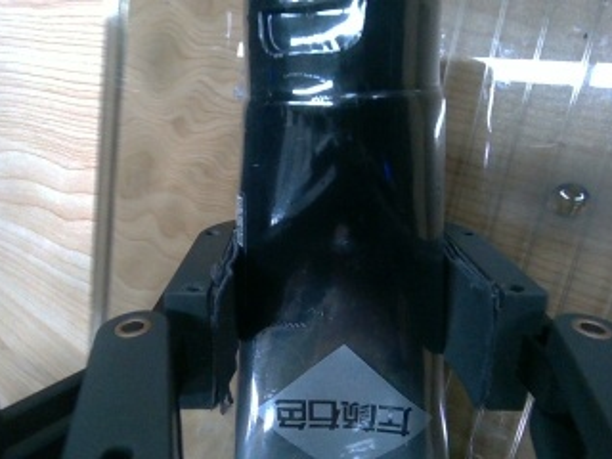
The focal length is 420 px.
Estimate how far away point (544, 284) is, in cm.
10.9
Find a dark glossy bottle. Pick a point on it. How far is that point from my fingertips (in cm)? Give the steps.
Where the fingertips would meet: at (332, 253), depth ≈ 11.2 cm
Dark glossy bottle: at (341, 284), depth ≈ 7.9 cm
Forward = object depth − fingertip depth = 7.9 − 11.2 = -3.3 cm
Right of the fingertips ≈ -0.1 cm
Down from the fingertips ≈ 0.4 cm
Total distance = √(forward² + right² + down²) = √((-3.3)² + (-0.1)² + 0.4²) = 3.3 cm
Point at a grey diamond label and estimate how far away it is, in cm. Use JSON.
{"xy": [341, 414], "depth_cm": 8.0}
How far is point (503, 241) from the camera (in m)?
0.113
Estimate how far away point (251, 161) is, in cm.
8.1
